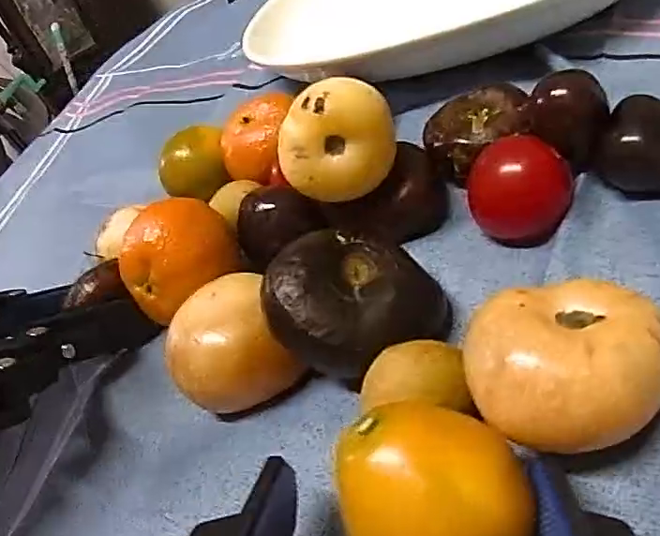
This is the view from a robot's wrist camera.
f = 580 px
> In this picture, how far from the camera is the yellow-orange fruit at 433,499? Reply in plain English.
The scene depth at the yellow-orange fruit at 433,499 is 0.093 m.
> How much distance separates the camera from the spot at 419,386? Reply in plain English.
In camera coordinates, the spot at 419,386 has a depth of 0.121 m.
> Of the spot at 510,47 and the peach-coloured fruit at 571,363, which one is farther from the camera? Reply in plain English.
Seen from the camera, of the peach-coloured fruit at 571,363 and the spot at 510,47 the further one is the spot at 510,47.
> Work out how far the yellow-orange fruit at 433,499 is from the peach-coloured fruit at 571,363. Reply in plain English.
Going straight from the yellow-orange fruit at 433,499 to the peach-coloured fruit at 571,363 covers 0.035 m.
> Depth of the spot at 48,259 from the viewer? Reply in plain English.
The camera is separated from the spot at 48,259 by 0.324 m.
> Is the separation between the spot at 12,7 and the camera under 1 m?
no
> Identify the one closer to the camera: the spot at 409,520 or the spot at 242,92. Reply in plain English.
From the camera's viewpoint, the closer of the spot at 409,520 and the spot at 242,92 is the spot at 409,520.
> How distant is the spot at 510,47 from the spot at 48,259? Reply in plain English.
The direct distance between the spot at 48,259 and the spot at 510,47 works out to 0.280 m.
